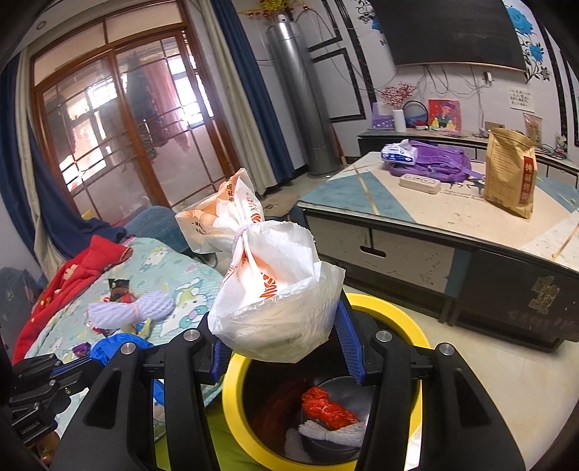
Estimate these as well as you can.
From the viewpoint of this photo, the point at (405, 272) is 67.8 cm away.
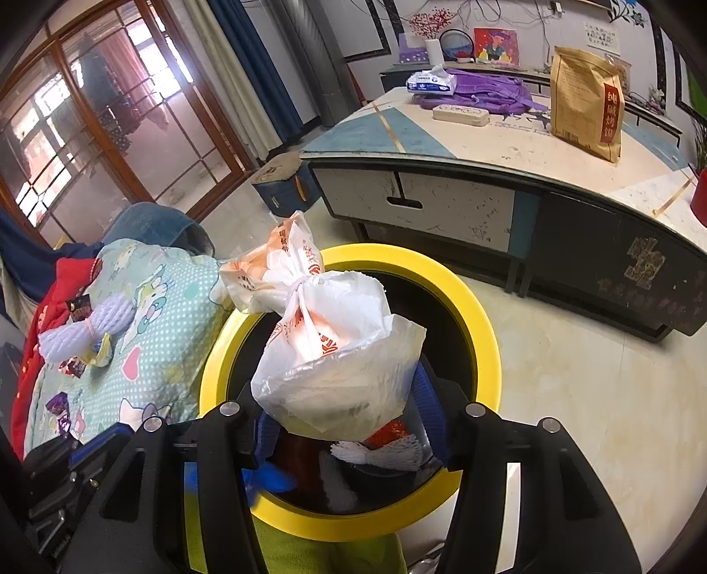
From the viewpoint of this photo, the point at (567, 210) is 39.2 cm away.
